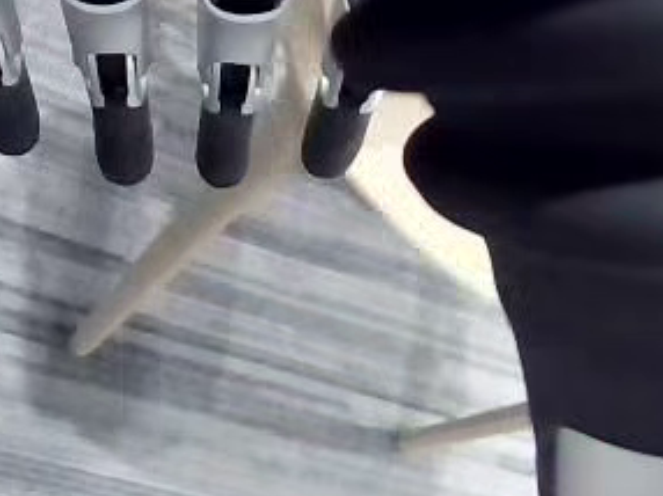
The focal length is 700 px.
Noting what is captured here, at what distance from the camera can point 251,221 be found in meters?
0.72

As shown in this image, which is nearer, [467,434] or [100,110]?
[100,110]

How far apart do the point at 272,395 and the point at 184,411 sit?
0.291 feet

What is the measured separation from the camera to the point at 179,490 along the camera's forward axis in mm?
596

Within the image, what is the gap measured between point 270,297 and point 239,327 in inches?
1.84

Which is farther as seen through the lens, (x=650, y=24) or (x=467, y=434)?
(x=467, y=434)

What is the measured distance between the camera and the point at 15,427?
1.805 ft

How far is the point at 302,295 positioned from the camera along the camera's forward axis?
715mm

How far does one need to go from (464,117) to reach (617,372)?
0.03 m

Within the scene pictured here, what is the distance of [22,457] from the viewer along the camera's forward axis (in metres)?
0.55

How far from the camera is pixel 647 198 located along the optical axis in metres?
0.06

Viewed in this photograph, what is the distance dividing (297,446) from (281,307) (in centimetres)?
13.6

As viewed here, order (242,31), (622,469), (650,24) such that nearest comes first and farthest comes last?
1. (650,24)
2. (622,469)
3. (242,31)

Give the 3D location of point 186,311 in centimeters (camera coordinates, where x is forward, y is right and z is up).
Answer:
(65.2, -13.8, -6.1)

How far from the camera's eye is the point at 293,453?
65.4cm

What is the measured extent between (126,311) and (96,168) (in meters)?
0.23

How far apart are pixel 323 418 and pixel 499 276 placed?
62.9 cm

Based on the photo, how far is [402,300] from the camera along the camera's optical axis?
30.31 inches

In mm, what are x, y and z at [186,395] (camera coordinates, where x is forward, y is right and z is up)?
(625, -133, -135)

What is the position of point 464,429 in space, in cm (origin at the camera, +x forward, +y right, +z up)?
(62.5, 11.4, -16.0)

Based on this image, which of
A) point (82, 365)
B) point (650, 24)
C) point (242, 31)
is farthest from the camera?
point (82, 365)

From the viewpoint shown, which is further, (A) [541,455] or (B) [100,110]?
(B) [100,110]

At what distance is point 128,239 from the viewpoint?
64.9 centimetres
